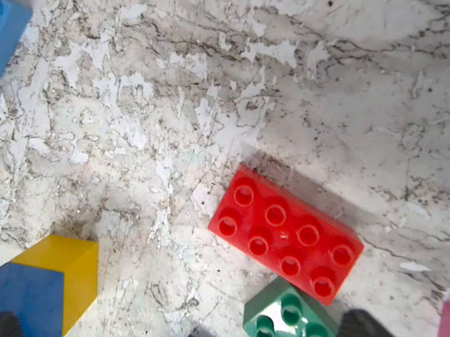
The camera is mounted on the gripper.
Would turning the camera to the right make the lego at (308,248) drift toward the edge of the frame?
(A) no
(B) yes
A
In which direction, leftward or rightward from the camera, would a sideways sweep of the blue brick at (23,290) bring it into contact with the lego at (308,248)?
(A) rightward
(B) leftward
A
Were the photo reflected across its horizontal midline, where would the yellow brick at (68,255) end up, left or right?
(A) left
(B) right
A
